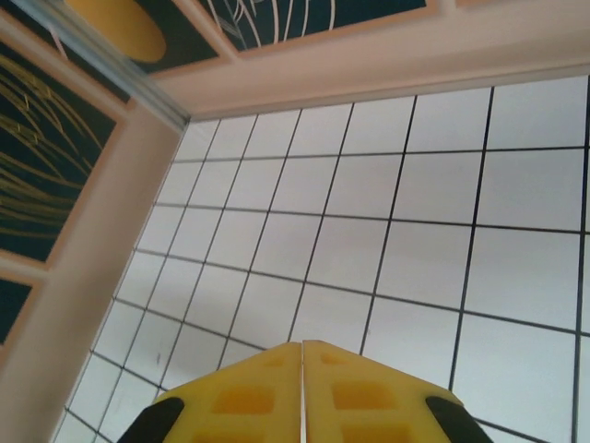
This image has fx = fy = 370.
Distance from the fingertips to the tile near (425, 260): thirty-seven centimetres.
